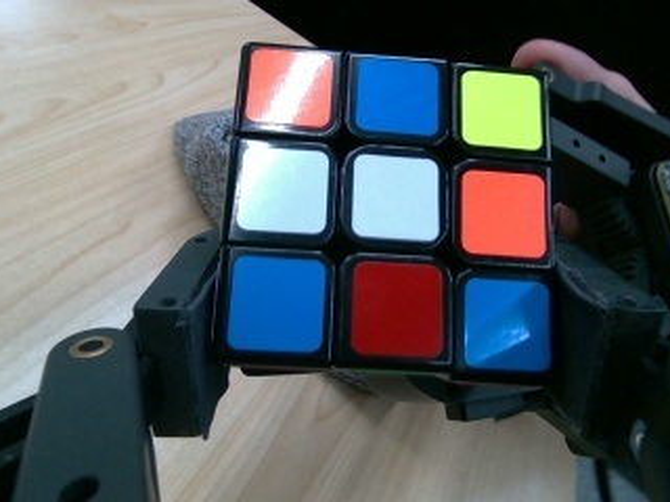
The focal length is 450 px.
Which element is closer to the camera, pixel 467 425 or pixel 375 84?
pixel 375 84

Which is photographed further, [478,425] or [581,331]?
[478,425]

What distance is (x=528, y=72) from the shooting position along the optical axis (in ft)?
0.30

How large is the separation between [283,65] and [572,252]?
6.9 cm

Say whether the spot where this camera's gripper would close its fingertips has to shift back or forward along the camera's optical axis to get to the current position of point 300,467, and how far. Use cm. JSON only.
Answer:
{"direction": "forward", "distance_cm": 6.5}

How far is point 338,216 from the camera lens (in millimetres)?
86

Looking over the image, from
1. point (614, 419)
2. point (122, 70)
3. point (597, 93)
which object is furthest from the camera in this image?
point (122, 70)

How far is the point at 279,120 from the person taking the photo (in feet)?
0.28

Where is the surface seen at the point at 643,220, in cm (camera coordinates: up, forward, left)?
(0.9, 13.8, -9.3)

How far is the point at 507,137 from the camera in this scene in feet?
0.29

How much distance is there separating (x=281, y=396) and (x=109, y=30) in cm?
30.2

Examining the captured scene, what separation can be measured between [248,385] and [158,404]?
0.12 metres

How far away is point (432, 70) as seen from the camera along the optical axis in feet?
0.29

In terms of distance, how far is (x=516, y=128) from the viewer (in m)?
0.09

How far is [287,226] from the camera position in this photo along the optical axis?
8.5 cm

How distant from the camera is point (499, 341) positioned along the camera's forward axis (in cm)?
8.3

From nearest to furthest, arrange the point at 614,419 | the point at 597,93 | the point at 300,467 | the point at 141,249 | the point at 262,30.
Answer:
the point at 614,419
the point at 597,93
the point at 300,467
the point at 141,249
the point at 262,30

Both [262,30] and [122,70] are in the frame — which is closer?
[122,70]

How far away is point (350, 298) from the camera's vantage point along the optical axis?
0.08 metres

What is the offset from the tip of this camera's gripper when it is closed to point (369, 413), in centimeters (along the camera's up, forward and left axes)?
(-6.8, 9.5, -0.8)

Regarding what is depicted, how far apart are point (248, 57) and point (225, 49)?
34.0 centimetres

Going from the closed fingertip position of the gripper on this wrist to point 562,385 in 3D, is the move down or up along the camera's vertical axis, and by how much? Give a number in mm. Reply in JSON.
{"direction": "down", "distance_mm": 19}

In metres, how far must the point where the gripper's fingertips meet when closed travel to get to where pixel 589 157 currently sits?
0.08

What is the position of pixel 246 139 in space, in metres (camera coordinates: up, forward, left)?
(0.021, 0.086, 0.017)

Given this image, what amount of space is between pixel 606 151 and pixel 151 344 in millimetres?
134

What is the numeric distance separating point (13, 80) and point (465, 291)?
0.942ft

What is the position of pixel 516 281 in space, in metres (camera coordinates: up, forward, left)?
(-0.006, 0.086, -0.034)
